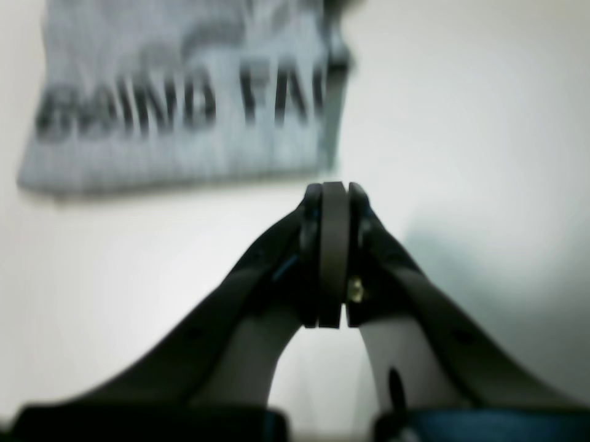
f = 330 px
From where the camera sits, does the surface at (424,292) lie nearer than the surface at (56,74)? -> Yes.
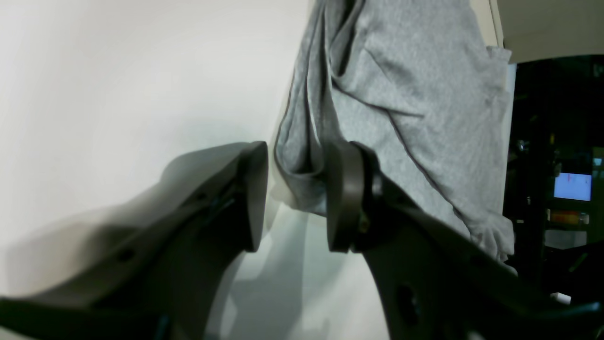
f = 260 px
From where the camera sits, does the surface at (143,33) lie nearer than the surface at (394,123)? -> Yes.
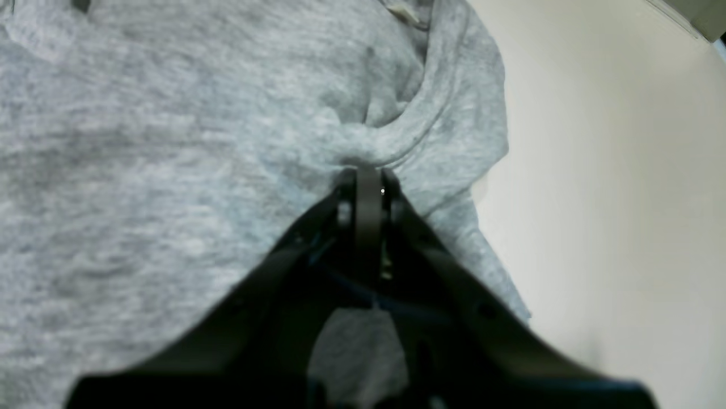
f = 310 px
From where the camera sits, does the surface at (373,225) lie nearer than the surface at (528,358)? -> No.
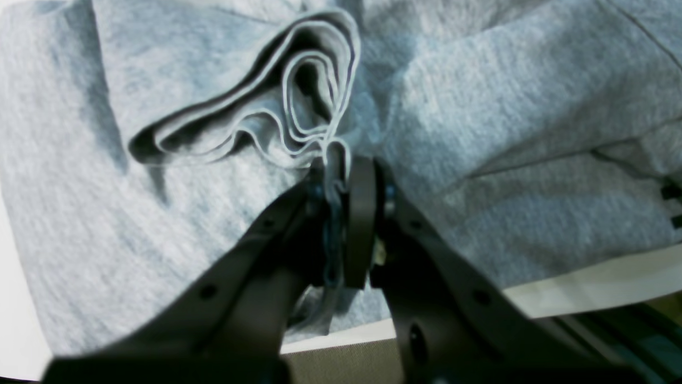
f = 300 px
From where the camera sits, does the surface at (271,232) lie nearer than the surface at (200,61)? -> Yes.
